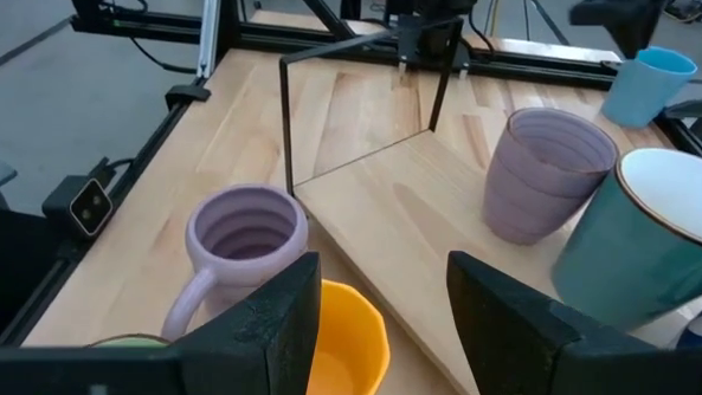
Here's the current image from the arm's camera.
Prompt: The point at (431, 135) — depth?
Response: 46.8 cm from the camera.

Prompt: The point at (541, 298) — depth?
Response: 7.5 cm from the camera.

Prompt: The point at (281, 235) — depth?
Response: 31.1 cm from the camera.

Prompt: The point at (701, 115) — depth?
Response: 60.9 cm from the camera.

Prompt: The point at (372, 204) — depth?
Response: 38.2 cm from the camera.

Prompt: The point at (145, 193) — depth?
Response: 42.6 cm from the camera.

